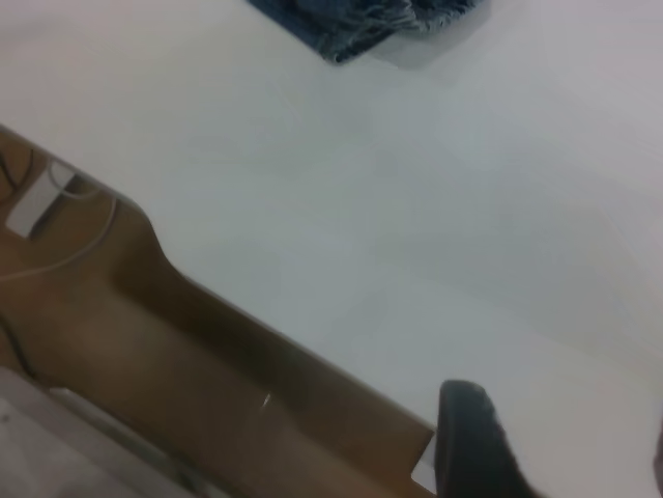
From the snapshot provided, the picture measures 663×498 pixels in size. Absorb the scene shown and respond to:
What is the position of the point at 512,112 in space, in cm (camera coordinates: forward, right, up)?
(42.3, 12.4, 9.5)

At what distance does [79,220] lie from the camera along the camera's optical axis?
52.89 inches

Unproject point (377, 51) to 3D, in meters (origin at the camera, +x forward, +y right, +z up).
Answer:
(0.443, 0.036, 0.143)

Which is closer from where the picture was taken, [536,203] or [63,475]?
[536,203]

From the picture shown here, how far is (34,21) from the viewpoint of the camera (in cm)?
46.6

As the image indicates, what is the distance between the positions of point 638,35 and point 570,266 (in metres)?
0.176

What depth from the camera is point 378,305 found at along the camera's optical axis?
388 mm

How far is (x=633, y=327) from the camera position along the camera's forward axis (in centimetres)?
37.6

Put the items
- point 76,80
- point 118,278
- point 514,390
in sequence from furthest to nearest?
point 118,278 > point 76,80 > point 514,390

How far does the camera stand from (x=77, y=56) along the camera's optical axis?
1.492 ft

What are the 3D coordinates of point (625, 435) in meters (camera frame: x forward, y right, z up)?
(0.358, 0.168, -0.101)

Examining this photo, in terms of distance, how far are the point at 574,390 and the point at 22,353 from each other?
1.172 metres

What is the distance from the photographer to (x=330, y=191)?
0.413m

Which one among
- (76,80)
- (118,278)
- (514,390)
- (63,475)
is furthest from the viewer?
(118,278)

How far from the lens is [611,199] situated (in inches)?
15.81

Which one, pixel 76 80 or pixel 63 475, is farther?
pixel 63 475

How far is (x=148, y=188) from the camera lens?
1.379 ft

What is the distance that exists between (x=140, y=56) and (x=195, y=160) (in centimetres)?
9.3

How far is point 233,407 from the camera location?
1.197 meters

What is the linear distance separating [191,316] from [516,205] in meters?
0.951

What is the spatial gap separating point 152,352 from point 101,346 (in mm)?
107

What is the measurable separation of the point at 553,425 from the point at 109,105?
1.161 feet
